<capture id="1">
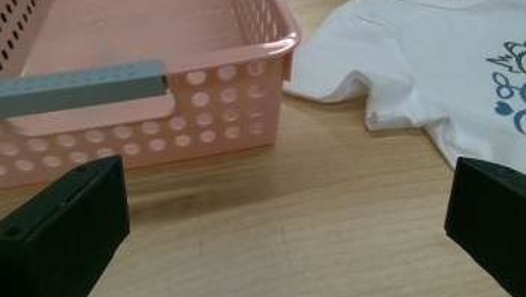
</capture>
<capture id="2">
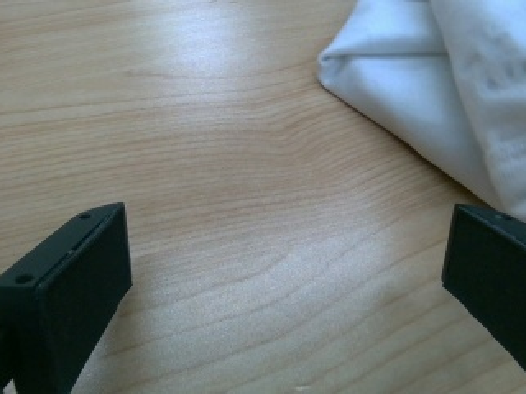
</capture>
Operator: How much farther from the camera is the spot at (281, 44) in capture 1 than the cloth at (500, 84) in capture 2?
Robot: 5.4 centimeters
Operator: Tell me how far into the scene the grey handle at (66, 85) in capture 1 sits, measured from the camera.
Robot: 14.6 centimeters
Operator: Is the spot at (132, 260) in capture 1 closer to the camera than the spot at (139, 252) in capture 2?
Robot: no
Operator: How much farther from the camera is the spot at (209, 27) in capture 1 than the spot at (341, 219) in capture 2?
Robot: 20.2 centimeters
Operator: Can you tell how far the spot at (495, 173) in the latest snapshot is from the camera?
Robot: 11.0 centimeters
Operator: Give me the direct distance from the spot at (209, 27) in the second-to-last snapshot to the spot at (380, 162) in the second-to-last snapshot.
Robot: 21.3 centimeters
